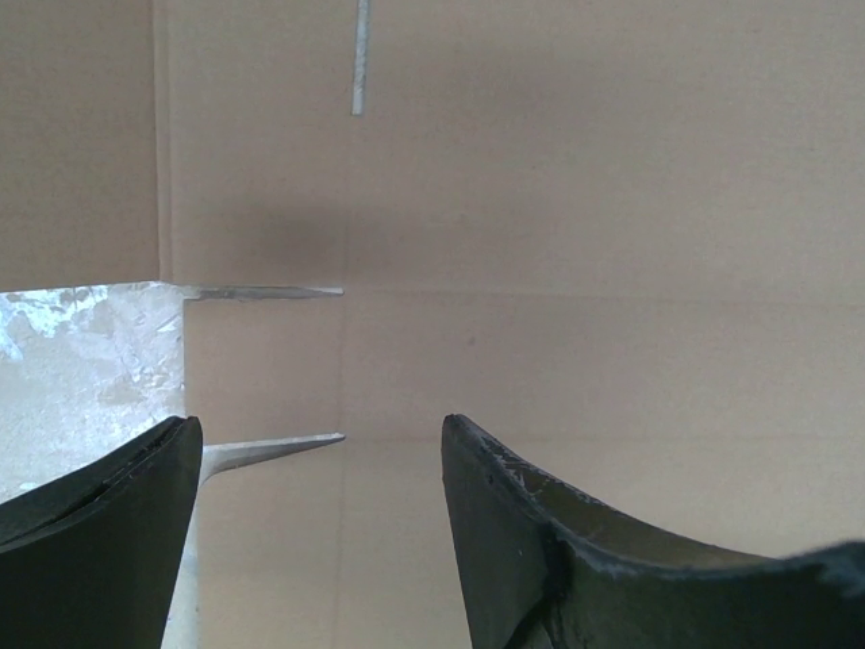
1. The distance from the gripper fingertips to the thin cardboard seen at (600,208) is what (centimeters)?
14.3 centimeters
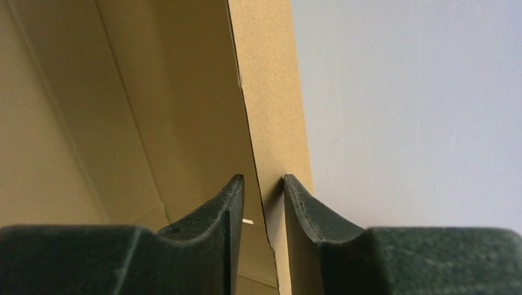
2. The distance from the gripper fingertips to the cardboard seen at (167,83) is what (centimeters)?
12.4 centimeters
